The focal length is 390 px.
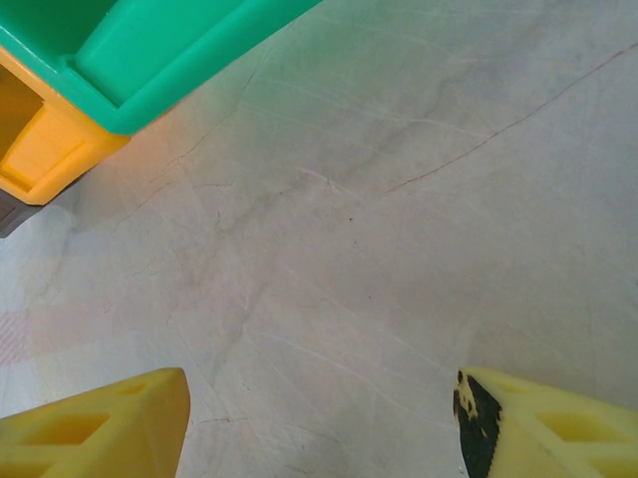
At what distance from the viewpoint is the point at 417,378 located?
10.7 cm

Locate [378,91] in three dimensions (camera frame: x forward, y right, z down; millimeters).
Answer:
(108, 18, -41)

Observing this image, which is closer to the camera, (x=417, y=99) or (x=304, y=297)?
(x=417, y=99)

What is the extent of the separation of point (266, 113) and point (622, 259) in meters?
0.110

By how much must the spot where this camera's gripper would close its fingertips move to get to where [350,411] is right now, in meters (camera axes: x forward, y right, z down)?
(0.031, 0.010, 0.019)

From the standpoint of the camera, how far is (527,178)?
0.280 feet

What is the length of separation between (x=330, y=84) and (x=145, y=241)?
136mm

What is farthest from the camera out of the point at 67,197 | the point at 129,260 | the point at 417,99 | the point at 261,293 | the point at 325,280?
the point at 67,197

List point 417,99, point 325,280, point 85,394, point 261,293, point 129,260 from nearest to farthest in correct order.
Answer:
1. point 85,394
2. point 417,99
3. point 325,280
4. point 261,293
5. point 129,260

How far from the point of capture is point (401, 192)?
10.6 cm

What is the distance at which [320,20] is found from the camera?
0.389 ft

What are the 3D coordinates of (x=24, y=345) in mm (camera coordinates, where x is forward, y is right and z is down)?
(397, -297, 107)

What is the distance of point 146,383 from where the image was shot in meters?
0.080

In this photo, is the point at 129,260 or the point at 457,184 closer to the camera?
the point at 457,184

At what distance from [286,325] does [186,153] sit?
8.9cm

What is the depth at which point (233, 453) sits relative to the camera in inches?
6.62

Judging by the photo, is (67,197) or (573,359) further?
(67,197)

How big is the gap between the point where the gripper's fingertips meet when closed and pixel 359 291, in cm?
3.4

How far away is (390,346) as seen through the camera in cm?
11.2

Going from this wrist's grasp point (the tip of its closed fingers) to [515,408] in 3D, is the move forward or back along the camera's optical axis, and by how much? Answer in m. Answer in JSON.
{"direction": "back", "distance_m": 0.025}

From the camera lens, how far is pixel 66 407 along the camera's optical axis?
7.1 centimetres

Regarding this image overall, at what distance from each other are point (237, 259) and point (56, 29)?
96mm

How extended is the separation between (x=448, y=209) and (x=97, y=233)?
8.95 inches

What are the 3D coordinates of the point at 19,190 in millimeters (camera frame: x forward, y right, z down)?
(211, -160, -27)

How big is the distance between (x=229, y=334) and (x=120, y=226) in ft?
0.357

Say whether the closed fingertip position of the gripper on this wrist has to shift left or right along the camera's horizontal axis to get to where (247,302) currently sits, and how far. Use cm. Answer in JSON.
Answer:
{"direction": "left", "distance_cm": 2.7}

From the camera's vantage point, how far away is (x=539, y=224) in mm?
85
